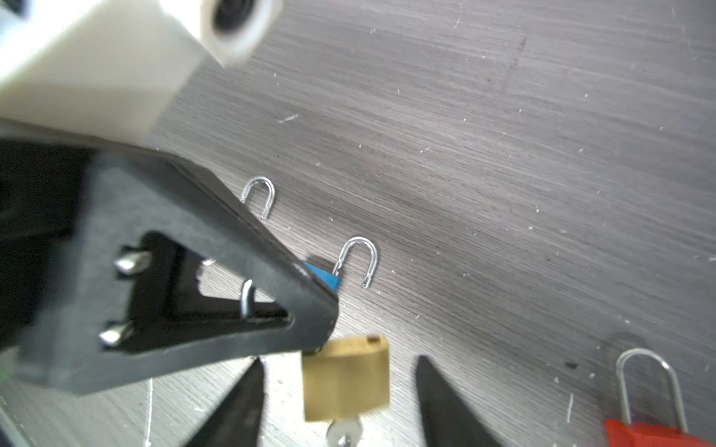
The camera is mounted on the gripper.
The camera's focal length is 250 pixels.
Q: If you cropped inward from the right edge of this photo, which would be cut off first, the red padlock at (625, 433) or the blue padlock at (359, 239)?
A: the red padlock
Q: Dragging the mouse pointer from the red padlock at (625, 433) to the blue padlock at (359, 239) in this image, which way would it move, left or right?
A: left
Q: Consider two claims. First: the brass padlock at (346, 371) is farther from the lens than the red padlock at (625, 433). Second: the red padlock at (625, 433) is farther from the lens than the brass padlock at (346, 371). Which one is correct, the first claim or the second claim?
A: the second claim
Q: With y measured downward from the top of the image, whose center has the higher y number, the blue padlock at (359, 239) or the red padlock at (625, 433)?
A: the red padlock
